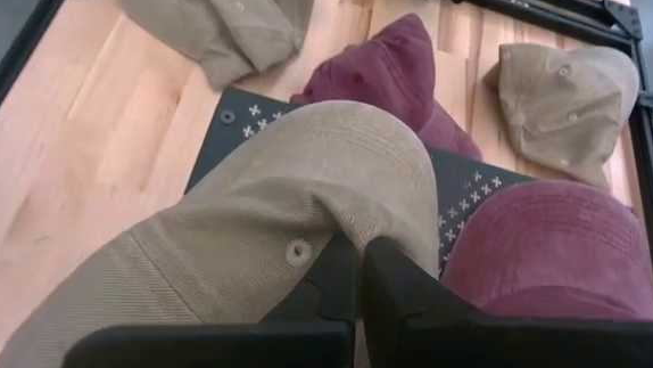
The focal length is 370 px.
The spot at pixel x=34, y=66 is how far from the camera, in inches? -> about 14.1 inches
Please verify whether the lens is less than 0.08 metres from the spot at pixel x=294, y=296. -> yes
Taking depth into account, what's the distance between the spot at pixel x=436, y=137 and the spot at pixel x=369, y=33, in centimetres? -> about 17.6 centimetres
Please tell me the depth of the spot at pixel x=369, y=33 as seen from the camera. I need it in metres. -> about 0.468 metres
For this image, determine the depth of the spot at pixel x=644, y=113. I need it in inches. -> about 20.1 inches
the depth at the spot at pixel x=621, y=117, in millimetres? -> about 447 millimetres
